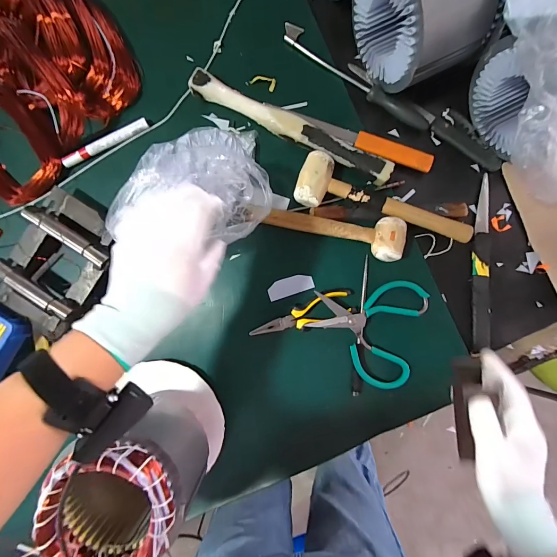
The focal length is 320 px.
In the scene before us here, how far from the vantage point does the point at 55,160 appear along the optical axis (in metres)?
0.487

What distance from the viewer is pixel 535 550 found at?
29.1cm

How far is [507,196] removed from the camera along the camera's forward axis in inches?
19.56

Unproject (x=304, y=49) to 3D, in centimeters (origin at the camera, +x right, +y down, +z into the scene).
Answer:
(4.1, -35.8, 49.7)

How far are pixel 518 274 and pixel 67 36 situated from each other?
29.37 inches

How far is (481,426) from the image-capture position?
316 mm

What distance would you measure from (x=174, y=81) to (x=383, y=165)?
351 millimetres

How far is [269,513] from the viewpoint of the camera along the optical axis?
1.913 feet

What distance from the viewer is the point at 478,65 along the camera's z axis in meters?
0.446

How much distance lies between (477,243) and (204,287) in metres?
0.419

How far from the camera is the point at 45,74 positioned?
43.1cm

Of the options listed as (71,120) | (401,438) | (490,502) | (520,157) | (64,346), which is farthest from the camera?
(401,438)

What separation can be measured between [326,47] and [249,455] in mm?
687

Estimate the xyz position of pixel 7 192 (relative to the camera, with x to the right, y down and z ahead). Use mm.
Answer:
(-430, -136, 505)

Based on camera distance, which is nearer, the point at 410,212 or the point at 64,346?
the point at 64,346

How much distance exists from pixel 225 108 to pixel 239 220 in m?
0.191

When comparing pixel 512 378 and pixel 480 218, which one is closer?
pixel 512 378

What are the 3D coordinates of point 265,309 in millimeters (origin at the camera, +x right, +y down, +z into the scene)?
(-21, 48, 501)

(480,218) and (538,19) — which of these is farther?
(480,218)

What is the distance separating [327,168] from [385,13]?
0.200 meters

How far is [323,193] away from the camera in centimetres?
46.1

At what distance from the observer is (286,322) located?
474 millimetres

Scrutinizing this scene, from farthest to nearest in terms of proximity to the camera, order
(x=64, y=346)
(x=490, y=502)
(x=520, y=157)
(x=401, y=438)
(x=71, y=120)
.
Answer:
(x=401, y=438), (x=71, y=120), (x=520, y=157), (x=490, y=502), (x=64, y=346)
